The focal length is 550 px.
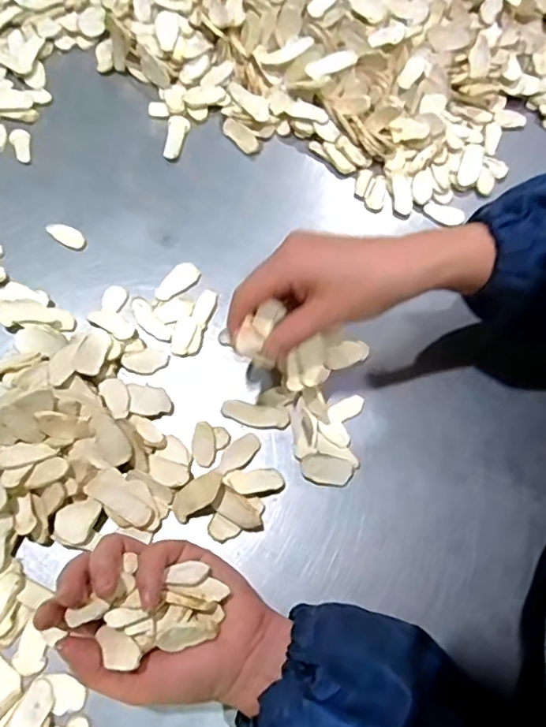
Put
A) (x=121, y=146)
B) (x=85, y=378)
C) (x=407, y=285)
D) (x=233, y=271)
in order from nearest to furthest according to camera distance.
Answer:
(x=407, y=285), (x=85, y=378), (x=233, y=271), (x=121, y=146)

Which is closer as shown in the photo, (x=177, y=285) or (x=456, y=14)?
(x=177, y=285)

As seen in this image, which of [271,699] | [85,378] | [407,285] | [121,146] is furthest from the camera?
[121,146]

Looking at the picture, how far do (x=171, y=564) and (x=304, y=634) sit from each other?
8.7 centimetres

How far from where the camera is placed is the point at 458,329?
44.2cm

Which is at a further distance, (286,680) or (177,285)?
(177,285)

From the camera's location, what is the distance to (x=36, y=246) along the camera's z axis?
458 mm

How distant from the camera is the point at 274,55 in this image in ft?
1.704

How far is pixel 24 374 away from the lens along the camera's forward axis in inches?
15.67

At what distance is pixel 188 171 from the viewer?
0.498m

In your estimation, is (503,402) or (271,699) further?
(503,402)

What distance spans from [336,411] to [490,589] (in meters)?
0.160

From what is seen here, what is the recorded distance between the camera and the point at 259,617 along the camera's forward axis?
1.064ft

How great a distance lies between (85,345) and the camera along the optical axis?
40.8 centimetres

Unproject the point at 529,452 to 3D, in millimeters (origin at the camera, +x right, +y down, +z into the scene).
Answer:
(191, 67, 410)

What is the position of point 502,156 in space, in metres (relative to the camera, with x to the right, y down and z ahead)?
(0.216, -0.195, 0.519)

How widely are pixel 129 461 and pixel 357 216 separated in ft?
0.932

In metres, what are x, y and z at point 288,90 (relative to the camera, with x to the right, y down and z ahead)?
(0.014, -0.255, 0.514)

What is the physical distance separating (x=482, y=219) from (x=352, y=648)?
0.273 m

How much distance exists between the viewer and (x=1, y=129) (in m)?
0.503

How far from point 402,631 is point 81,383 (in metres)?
0.270

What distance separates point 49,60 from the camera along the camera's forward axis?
54.2 cm

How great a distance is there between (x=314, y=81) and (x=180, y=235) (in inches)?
7.37
